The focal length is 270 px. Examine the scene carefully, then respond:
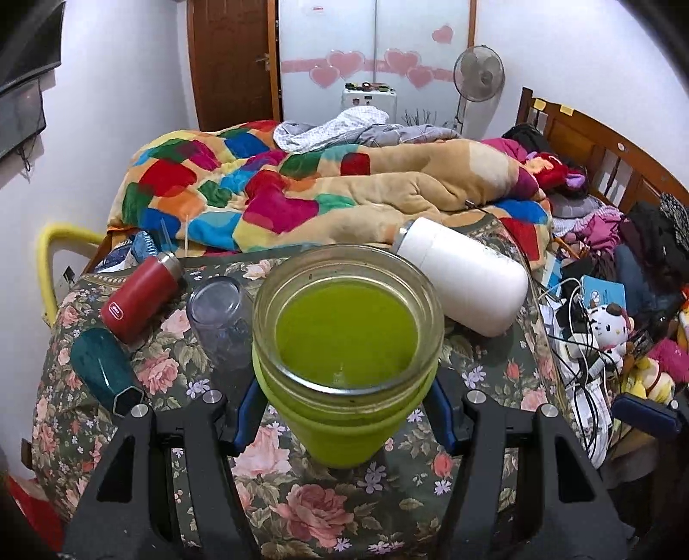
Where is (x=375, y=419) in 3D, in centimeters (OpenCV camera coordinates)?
(0.8, 4.0, 6.7)

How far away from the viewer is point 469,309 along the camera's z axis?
0.225 metres

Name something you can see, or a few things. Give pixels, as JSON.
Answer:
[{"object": "green cup", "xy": [344, 366]}]

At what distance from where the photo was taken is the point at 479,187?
561mm

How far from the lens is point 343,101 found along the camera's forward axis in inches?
57.12

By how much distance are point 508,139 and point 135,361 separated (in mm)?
1580

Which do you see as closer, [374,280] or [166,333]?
[374,280]

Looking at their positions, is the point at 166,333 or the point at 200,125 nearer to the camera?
the point at 166,333

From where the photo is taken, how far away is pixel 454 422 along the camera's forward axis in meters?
0.064

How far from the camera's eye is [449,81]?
1.550 m

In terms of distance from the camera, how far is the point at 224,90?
1.885 meters

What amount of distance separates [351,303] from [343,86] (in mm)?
2075

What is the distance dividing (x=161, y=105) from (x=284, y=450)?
2.513 metres

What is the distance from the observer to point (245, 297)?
0.200m

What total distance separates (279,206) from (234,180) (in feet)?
0.855

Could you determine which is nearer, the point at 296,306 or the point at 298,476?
the point at 296,306

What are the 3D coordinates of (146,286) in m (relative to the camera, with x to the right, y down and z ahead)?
(-0.232, 0.011, 0.245)

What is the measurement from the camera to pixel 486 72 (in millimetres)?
1097
